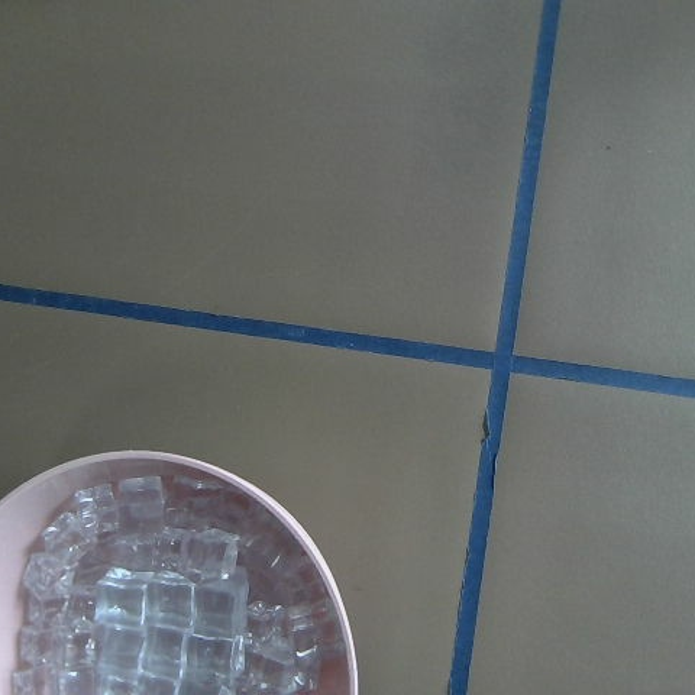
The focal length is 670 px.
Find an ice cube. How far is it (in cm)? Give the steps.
Pixel: (141, 493)
Edge pixels: (141, 478), (141, 533)
Size in the image = 533 - 478 = 55 px
Real size ≈ 2.8 cm
Distance from the camera = focal length * real size / size in the image = 670 * 2.8 / 55 = 34.1 cm
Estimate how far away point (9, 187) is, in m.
0.43
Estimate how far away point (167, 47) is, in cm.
42.6
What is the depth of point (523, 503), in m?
0.38
